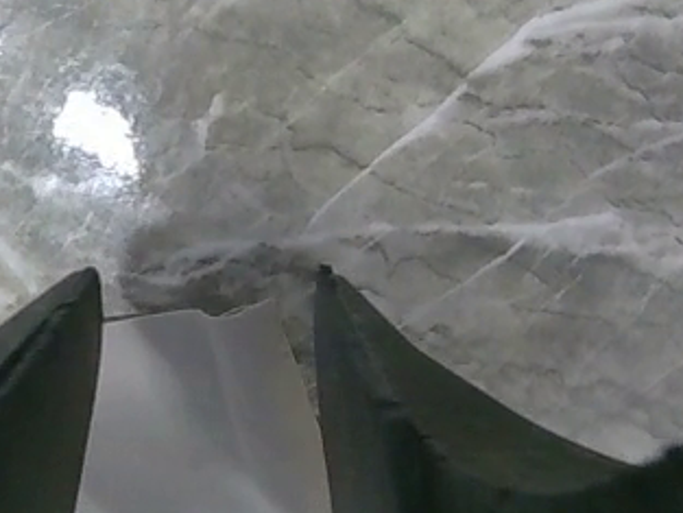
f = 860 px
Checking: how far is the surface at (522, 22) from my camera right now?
13.5 cm.
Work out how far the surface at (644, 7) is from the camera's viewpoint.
13.3 cm.
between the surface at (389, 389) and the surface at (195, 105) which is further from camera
The surface at (195, 105).
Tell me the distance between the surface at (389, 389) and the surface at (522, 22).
6.8 cm.
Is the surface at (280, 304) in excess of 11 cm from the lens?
Yes.
